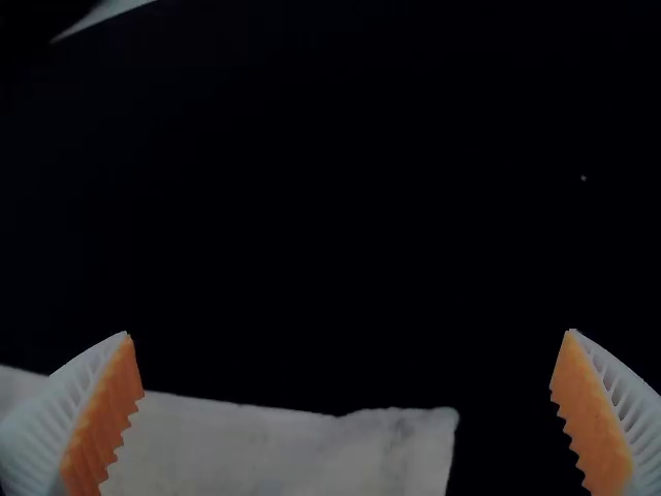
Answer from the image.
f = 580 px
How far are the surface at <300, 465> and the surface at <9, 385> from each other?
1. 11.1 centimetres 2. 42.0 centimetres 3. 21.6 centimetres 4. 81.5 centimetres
3
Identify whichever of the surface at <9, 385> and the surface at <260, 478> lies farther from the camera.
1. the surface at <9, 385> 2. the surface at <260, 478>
1
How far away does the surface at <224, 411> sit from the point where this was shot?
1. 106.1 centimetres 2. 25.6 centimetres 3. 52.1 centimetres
2
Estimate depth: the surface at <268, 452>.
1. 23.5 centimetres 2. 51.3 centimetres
1
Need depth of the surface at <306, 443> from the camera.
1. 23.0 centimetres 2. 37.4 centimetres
1
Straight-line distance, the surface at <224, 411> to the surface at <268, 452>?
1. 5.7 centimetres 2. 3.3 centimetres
2
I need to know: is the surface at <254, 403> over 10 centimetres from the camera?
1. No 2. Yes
2
